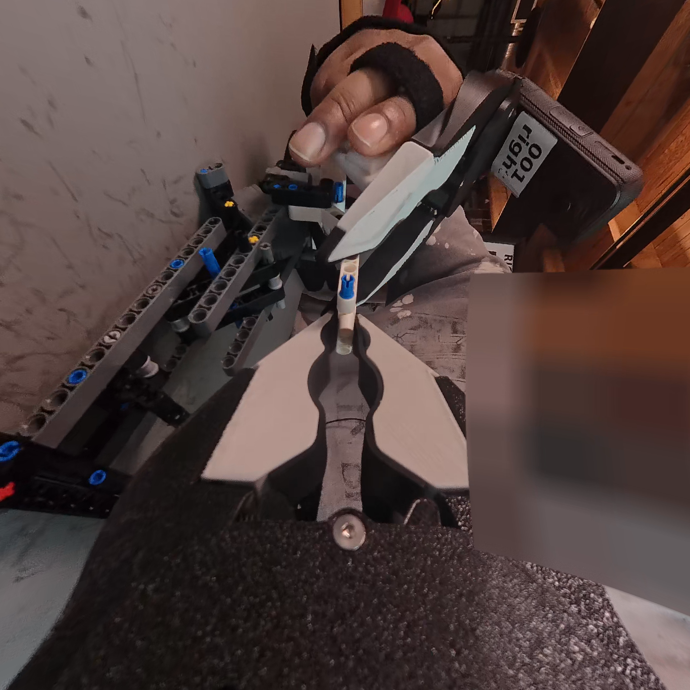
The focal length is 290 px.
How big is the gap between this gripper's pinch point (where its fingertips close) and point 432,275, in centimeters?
25.7

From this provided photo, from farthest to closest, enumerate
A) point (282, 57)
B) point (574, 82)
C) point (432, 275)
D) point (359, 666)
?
point (574, 82), point (432, 275), point (282, 57), point (359, 666)

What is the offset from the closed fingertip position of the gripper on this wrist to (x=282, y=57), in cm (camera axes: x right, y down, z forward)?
(-5.4, -23.1, 9.4)

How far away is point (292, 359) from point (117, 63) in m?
0.130

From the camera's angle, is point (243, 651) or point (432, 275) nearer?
point (243, 651)

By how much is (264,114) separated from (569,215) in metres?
0.228

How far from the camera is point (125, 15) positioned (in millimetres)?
110

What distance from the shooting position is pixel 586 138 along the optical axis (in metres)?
0.159

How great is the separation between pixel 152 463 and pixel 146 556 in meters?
0.021

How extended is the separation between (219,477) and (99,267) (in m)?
0.099

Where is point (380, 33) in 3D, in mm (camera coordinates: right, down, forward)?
(20, -172, 160)

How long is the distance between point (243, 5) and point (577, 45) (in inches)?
220.57

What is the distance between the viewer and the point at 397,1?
81.2cm

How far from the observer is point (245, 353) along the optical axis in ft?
0.450

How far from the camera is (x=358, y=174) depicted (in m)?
0.137

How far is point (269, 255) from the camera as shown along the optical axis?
0.141 metres

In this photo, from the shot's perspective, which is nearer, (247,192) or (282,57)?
(247,192)

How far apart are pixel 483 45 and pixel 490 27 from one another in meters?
0.194

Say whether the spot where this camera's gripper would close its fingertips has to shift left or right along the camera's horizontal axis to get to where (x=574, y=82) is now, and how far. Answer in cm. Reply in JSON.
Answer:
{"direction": "right", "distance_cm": 240.9}

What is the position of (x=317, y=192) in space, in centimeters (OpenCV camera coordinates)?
(-1.4, -7.6, 14.5)

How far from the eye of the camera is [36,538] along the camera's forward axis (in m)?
0.098

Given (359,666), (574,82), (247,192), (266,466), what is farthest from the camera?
(574,82)

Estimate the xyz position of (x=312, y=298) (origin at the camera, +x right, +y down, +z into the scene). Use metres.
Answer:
(-0.045, -0.065, 0.402)

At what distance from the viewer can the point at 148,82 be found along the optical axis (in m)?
0.123

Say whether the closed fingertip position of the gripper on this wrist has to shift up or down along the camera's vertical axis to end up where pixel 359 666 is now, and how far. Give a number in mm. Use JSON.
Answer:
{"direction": "down", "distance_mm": 57}

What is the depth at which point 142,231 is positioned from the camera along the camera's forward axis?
0.127 meters

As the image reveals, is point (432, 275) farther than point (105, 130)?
Yes
